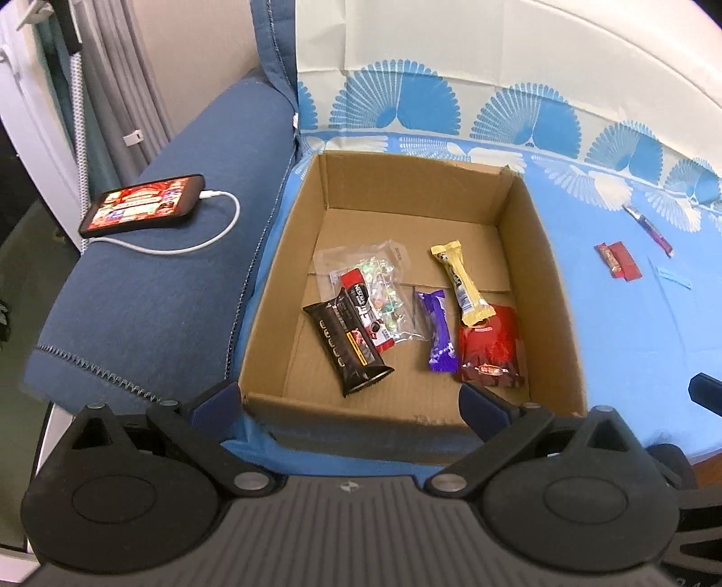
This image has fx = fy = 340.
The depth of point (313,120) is 0.600 metres.
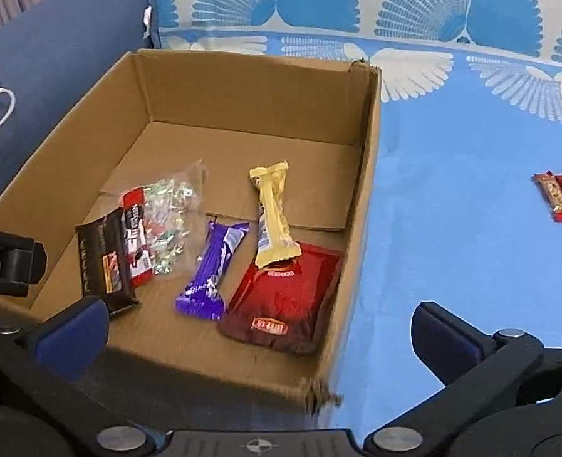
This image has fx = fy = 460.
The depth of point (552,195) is 0.458 metres.
